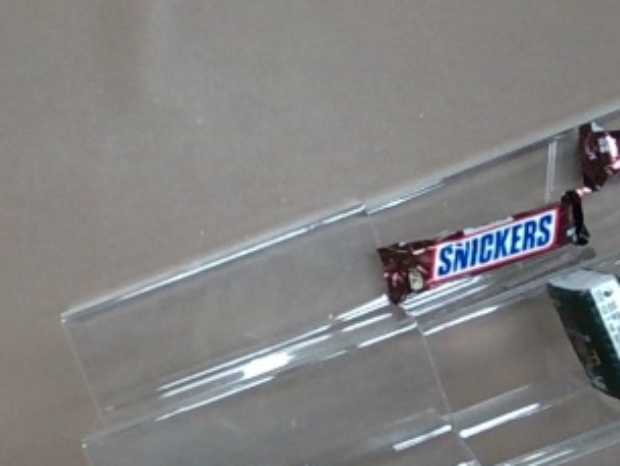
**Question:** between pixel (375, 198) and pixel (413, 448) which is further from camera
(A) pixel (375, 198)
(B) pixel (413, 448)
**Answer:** A

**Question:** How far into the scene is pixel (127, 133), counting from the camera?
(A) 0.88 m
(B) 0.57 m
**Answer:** B

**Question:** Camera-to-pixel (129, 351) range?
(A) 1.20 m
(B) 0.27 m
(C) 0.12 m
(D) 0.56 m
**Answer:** D

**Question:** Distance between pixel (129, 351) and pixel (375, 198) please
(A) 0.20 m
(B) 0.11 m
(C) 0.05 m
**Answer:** A

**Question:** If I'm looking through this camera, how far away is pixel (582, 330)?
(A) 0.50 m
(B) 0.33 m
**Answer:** A

